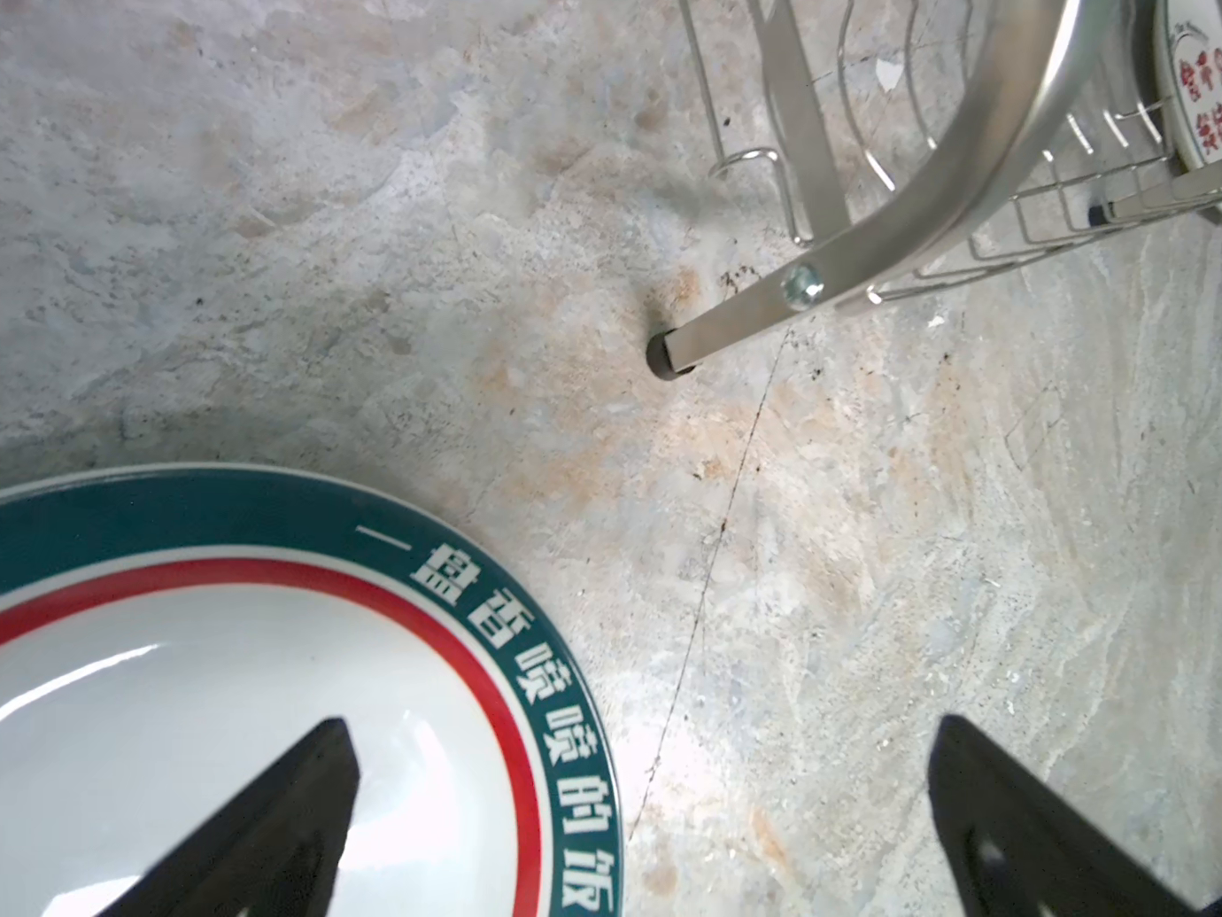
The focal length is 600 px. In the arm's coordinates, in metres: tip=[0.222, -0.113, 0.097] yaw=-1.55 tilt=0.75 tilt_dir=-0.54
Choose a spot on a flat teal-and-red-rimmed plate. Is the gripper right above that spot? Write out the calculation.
Flat teal-and-red-rimmed plate: at (173, 683)
Going straight down, the gripper lands at: (519, 645)
Error right in the image ≈ -0.077 m
Error up in the image ≈ -0.004 m
Image right, in the arm's axes = (cos(yaw), sin(yaw)) = (cos(-1.55), sin(-1.55)) = (0.021, -1.000)
Image up, in the arm's axes = (-sin(yaw), cos(yaw)) = (1.000, 0.021)
Move = error right × image right + error up × image up = -0.077 × (0.021, -1.000) + (-0.004) × (1.000, 0.021) = (-0.006, 0.077) m
Goal = tip + move = (0.222, -0.113) + (-0.006, 0.077) = (0.216, -0.036) m
Length of the move = √((-0.006)² + 0.077²) = 0.077 m
Lined up (within 0.02 m)? 0.077 ≥ 0.02, so no
